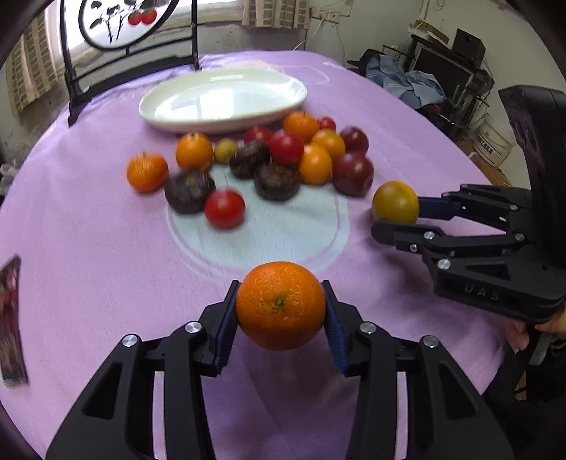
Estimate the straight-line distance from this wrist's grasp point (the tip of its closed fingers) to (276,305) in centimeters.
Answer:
4.0

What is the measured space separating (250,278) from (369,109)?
1.257 ft

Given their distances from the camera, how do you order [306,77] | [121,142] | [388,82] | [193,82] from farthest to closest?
[388,82] > [306,77] > [193,82] > [121,142]

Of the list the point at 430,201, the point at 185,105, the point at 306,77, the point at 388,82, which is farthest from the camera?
the point at 388,82

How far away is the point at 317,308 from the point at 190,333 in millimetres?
56

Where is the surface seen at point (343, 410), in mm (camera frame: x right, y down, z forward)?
(40, 111, 98)

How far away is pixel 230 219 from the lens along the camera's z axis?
155 millimetres

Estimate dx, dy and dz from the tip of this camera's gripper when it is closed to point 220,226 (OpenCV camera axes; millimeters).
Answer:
(-43, -40, 27)

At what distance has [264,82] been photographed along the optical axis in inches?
13.11

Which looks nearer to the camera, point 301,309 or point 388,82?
point 301,309

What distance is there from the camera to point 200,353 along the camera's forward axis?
66 mm

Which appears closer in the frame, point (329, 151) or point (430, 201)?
point (430, 201)

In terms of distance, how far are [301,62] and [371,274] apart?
594mm

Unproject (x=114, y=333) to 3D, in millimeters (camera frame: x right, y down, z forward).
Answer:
(-117, 71, 109)

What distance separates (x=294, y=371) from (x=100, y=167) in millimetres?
301

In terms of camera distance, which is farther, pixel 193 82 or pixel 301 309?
pixel 193 82

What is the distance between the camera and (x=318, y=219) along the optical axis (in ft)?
0.590

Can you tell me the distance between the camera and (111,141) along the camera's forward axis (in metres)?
0.228

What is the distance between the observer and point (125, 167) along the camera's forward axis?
199 millimetres

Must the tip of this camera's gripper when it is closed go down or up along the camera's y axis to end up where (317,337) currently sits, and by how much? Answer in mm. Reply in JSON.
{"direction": "down", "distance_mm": 32}

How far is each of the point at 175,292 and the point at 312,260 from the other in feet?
0.331

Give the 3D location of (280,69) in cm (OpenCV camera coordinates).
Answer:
(0.1, -39.0, 41.2)

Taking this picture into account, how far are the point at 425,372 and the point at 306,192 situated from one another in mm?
171

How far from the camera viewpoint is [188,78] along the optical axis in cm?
30.6

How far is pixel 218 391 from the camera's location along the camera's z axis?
10.2cm

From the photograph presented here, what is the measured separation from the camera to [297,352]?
0.120 m

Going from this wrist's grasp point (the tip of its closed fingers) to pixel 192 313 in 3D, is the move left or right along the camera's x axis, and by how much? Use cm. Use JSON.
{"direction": "left", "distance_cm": 5.7}
